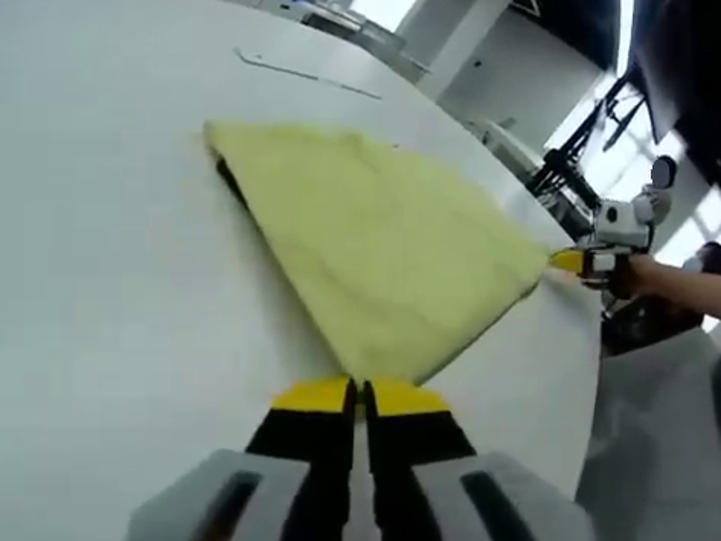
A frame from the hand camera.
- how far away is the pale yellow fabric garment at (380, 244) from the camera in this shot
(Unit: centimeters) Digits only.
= 20.4
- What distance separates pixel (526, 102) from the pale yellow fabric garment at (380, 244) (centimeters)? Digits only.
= 513.0
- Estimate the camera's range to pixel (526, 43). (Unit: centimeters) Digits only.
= 359.3
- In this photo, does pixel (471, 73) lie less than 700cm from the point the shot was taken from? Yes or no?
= yes
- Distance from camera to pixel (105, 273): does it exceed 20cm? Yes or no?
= no
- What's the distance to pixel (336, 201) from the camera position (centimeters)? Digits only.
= 21.3
